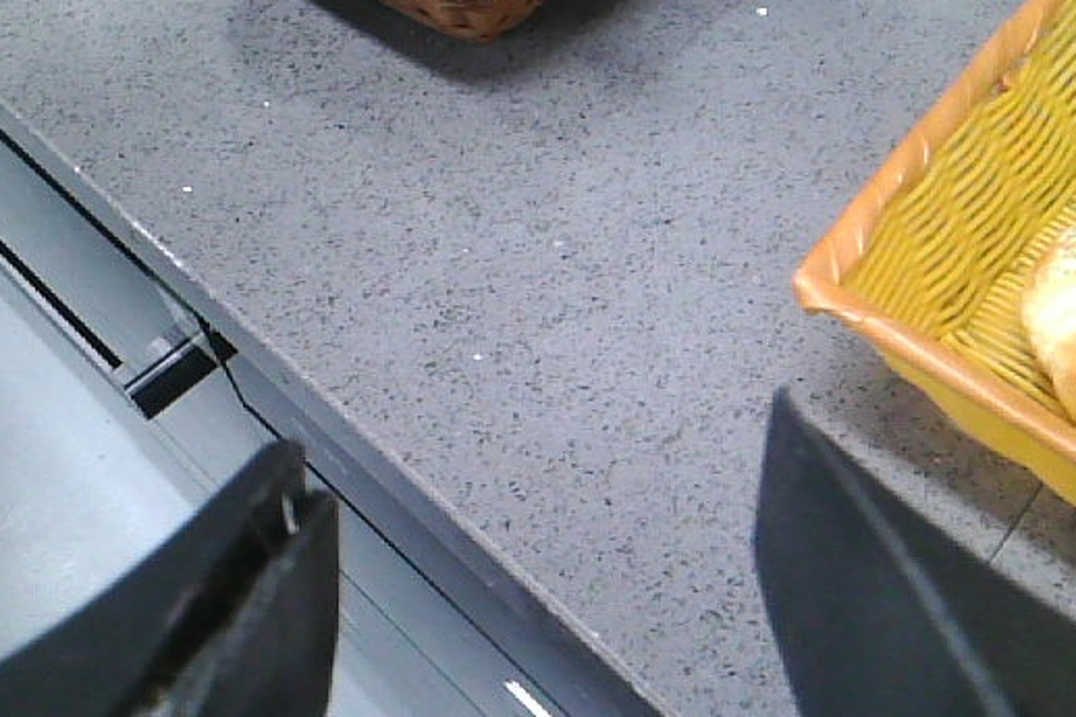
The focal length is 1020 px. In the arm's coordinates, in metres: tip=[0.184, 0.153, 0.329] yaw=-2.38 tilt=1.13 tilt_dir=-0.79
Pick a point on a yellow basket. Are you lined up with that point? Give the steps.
Yellow basket: at (983, 275)
Going straight down, the gripper lands: below the image
Error right in the image ≈ 0.153 m
Error up in the image ≈ 0.188 m
Image right, in the arm's axes = (cos(yaw), sin(yaw)) = (cos(-2.38), sin(-2.38)) = (-0.724, -0.690)
Image up, in the arm's axes = (-sin(yaw), cos(yaw)) = (0.690, -0.724)
Move = error right × image right + error up × image up = 0.153 × (-0.724, -0.690) + 0.188 × (0.690, -0.724) = (0.019, -0.242) m
New position = tip + move = (0.184, 0.153) + (0.019, -0.242) = (0.203, -0.089) m
Length of the move = √(0.019² + (-0.242)²) = 0.243 m
Lined up (within 0.02 m)? 0.243 ≥ 0.02, so no
